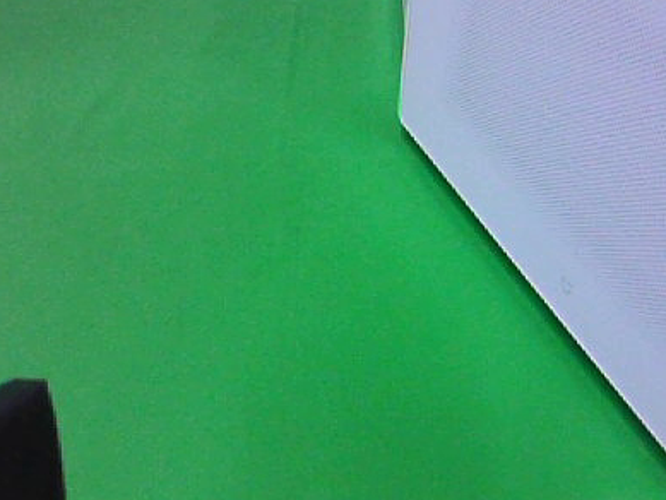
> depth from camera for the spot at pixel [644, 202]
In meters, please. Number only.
0.343
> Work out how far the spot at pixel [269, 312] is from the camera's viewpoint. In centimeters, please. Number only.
46.0
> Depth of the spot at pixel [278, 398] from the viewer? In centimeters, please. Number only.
42.6
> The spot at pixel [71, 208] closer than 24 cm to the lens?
No.
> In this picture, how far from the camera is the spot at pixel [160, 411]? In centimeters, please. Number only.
42.3
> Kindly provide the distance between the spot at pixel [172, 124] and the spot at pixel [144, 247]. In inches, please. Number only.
4.2
